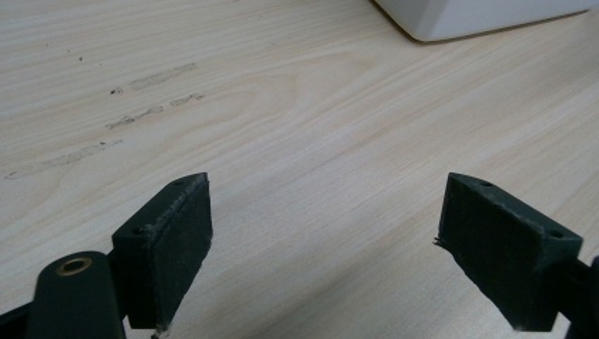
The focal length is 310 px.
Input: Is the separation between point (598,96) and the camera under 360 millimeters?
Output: yes
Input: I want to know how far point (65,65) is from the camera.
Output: about 173 millimeters
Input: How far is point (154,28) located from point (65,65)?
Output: about 57 millimeters
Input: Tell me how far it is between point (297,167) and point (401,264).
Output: about 66 millimeters
